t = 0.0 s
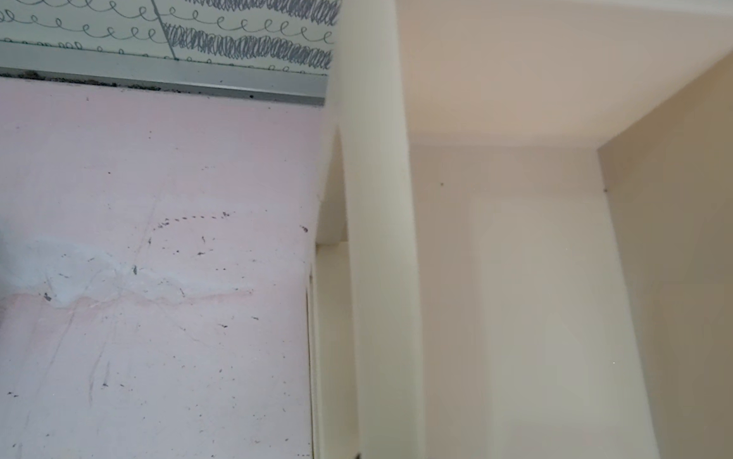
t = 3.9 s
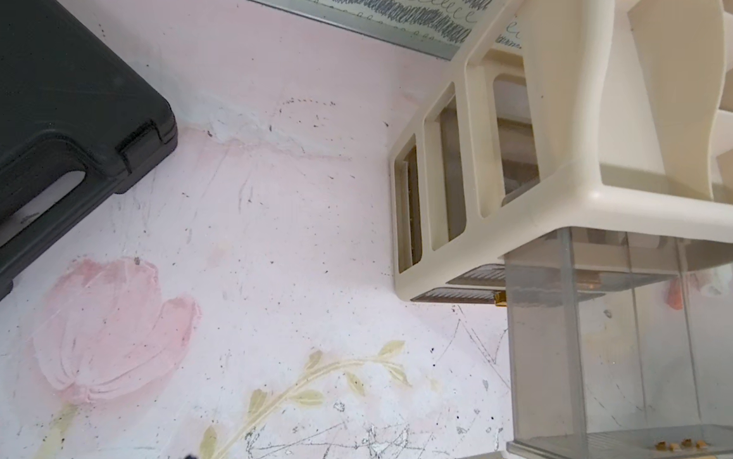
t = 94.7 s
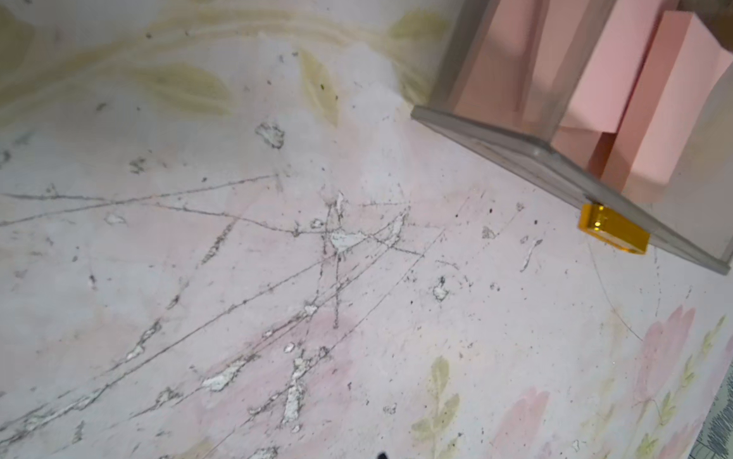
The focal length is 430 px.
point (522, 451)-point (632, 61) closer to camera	point (632, 61)
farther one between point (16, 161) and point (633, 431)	point (633, 431)
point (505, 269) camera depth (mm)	235
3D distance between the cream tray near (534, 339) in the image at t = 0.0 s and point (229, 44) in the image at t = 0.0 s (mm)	349
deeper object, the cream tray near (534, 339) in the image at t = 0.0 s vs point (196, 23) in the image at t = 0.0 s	point (196, 23) in the image at t = 0.0 s
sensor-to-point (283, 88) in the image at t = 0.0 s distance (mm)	398
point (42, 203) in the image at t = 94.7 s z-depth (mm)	124
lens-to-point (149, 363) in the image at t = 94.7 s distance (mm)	150
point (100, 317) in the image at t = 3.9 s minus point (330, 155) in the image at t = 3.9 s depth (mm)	-105
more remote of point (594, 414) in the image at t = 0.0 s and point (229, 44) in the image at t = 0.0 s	point (229, 44) in the image at t = 0.0 s
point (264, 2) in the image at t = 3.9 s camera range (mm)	499
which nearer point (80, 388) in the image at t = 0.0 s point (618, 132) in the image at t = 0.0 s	point (618, 132) in the image at t = 0.0 s
